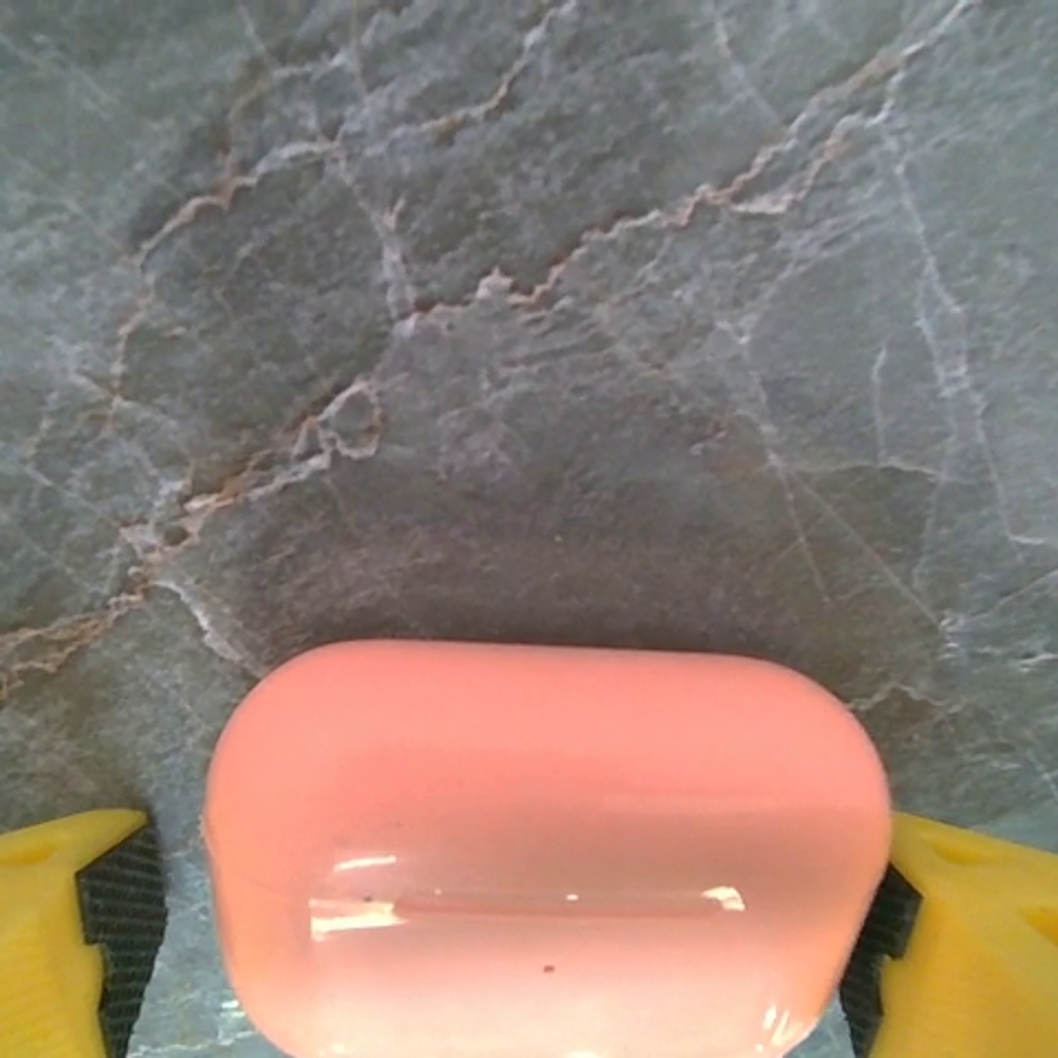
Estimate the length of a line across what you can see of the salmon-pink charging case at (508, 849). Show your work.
Real size ≈ 5.8 cm
Edge pixels: (208, 849), (887, 849)
Size in pixels = 887 − 208 = 679 px
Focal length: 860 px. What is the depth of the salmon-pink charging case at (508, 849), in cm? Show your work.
Depth = focal length × real size ÷ size in pixels = 860 × 5.8 ÷ 679 = 7.3 cm
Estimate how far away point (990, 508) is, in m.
0.078
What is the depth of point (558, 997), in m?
0.073
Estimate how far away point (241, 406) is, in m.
0.073
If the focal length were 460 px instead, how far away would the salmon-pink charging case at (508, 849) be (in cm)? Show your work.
Depth = focal length × real size ÷ size in pixels = 460 × 5.8 ÷ 679 = 3.9 cm
